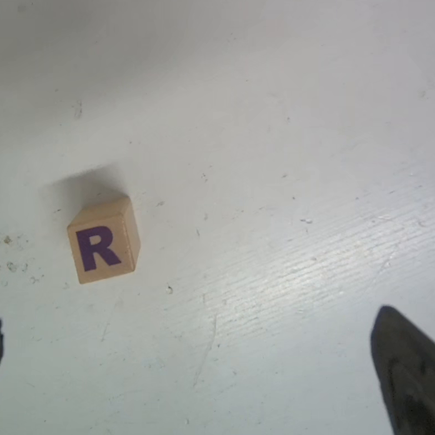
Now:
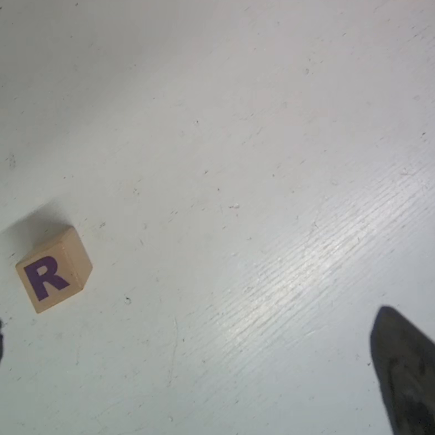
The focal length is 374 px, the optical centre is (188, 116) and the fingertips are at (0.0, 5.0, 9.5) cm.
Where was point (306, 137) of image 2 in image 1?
[402, 166]
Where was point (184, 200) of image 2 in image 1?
[254, 200]
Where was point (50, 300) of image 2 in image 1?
[97, 273]
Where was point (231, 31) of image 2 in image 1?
[348, 28]
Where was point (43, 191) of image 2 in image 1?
[104, 151]
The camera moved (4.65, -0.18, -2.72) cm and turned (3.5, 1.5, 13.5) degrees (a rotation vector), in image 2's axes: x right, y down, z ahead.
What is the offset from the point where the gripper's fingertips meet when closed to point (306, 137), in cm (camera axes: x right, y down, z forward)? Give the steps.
In image 1: (402, 166)
Lens distortion: small
Corrected for the turn = (402, 166) rotated by (-3.5, -1.5, -13.5) degrees = (399, 138)
Parallax in x = 399 − 306 = 93 px
Pixels from centre = 399 − 188 = 211 px
Depth = (focal length × move right − pixels from centre × move ahead) ÷ parallax = (374 × 4.65 − 211 × (-2.72)) ÷ 93 = (1739.1 − (-573.92)) ÷ 93 = 2313.02 ÷ 93 = 24.9 cm
Right of the camera = (x − centre x) × depth ÷ focal length = (306 − 188) × 24.9 ÷ 374 = 7.9 cm
Down from the camera = (y − centre y) × depth ÷ focal length = (137 − 116) × 24.9 ÷ 374 = 1.4 cm
Offset = (right, down, depth) − fingertips = (7.9, 1.4, 24.9) − (0.0, 5.0, 9.5) = (7.9, -3.6, 15.4) cm
Between the fingers? no
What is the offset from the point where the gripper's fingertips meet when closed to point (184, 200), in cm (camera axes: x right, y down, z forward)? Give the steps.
In image 1: (254, 200)
Lens distortion: small
Corrected for the turn = (254, 200) rotated by (-3.5, -1.5, -13.5) degrees = (266, 207)
Parallax in x = 266 − 184 = 82 px
Pixels from centre = 266 − 188 = 78 px
Depth = (focal length × move right − pixels from centre × move ahead) ÷ parallax = (374 × 4.65 − 78 × (-2.72)) ÷ 82 = (1739.1 − (-212.16)) ÷ 82 = 1951.26 ÷ 82 = 23.8 cm
Right of the camera ≈ -0.3 cm
Down from the camera ≈ 5.0 cm
Offset = (right, down, depth) − fingertips = (-0.3, 5.0, 23.8) − (0.0, 5.0, 9.5) = (-0.3, 0.0, 14.3) cm
Between the fingers? no
